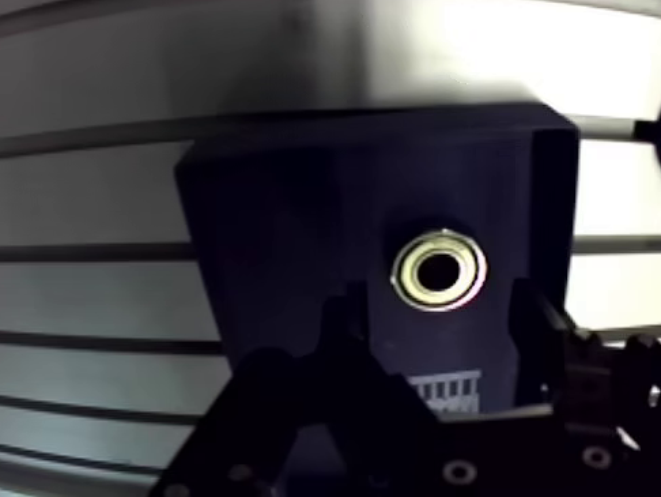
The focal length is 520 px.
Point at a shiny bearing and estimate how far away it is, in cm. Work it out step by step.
Position in the image: (439, 263)
Endpoints: (396, 292), (480, 250)
Apparent size = √((480 − 396)² + (292 − 250)²) = 94 px
Actual size ≈ 3.4 cm
Depth = focal length × actual size ÷ apparent size = 520 × 3.4 ÷ 94 = 18.8 cm
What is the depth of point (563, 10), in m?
0.16
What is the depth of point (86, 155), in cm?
18.1
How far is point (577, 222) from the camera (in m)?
0.20
